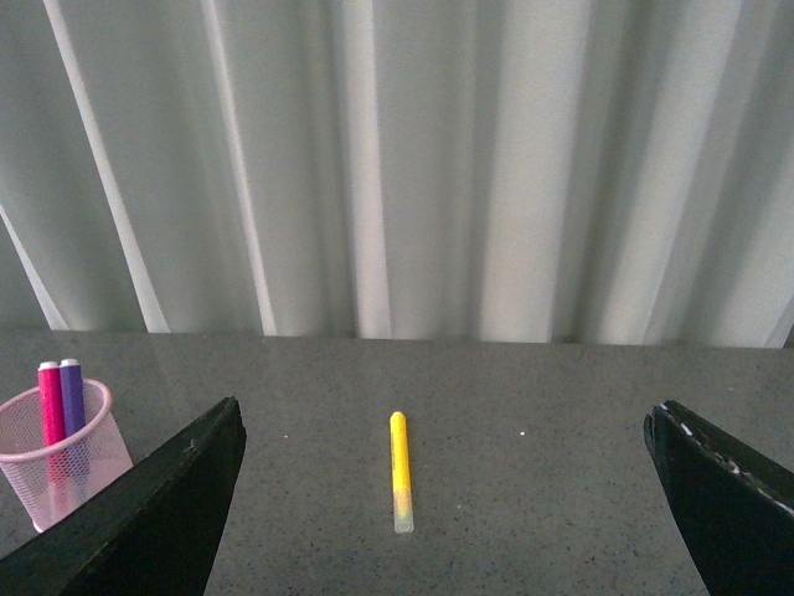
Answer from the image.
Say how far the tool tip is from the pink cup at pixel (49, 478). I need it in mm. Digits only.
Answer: 395
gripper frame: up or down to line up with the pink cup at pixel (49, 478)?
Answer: down
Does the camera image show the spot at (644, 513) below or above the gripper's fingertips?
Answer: below
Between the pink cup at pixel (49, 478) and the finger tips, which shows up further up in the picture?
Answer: the finger tips
